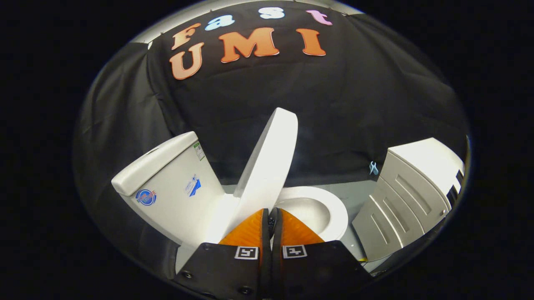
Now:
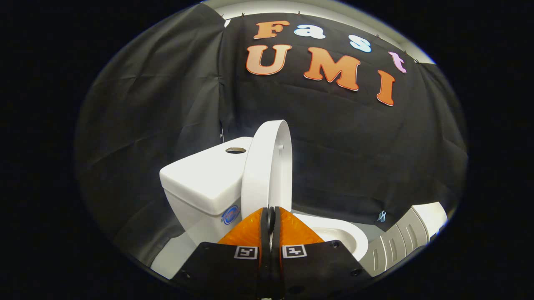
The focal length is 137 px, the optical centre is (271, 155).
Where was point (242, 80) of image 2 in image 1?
[176, 88]
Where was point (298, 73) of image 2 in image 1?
[217, 62]
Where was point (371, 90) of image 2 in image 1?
[294, 48]
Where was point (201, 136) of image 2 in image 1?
hidden
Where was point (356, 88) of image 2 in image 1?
[276, 52]
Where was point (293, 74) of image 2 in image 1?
[212, 65]
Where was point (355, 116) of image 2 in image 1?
[287, 77]
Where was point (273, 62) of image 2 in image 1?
[193, 62]
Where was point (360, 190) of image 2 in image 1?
[333, 148]
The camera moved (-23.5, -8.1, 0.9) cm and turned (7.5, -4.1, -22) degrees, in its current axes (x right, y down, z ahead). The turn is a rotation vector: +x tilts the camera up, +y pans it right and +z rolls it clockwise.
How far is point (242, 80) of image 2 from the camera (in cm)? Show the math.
Match in image 1: (176, 88)
Lens distortion: too large to triangulate
Depth ≈ 92.6 cm
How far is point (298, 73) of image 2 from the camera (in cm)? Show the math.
Match in image 1: (217, 62)
Lens distortion: too large to triangulate
Depth ≈ 79.4 cm
